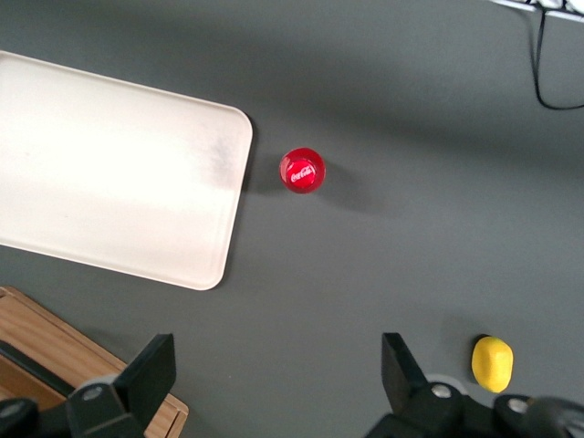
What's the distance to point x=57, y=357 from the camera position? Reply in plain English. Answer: Depth: 18.8 inches.
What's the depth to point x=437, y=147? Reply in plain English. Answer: 19.4 inches.
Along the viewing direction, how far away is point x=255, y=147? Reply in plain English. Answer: Around 19.4 inches.
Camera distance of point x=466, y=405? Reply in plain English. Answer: About 3.6 inches.
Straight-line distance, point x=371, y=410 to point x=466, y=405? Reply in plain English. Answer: Around 21.3 inches.
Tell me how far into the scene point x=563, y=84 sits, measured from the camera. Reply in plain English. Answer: I'd say 19.0 inches.
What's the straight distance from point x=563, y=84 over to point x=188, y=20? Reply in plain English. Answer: Approximately 20.4 inches.
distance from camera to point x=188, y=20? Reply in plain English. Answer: Estimated at 18.3 inches.
